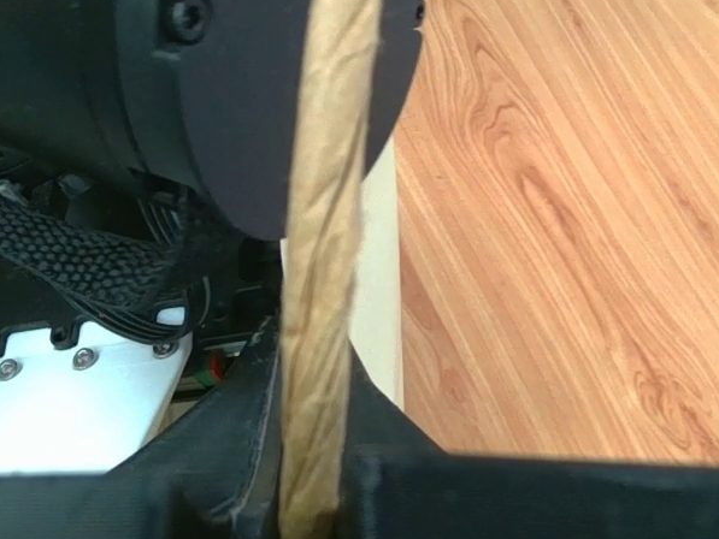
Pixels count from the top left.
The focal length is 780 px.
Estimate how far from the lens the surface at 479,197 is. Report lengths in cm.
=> 44.7
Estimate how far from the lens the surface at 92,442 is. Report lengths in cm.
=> 16.9
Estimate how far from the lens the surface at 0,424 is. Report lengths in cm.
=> 17.5
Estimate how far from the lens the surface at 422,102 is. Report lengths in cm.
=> 45.7
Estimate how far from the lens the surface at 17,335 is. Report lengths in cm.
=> 18.5
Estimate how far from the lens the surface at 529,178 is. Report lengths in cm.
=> 45.6
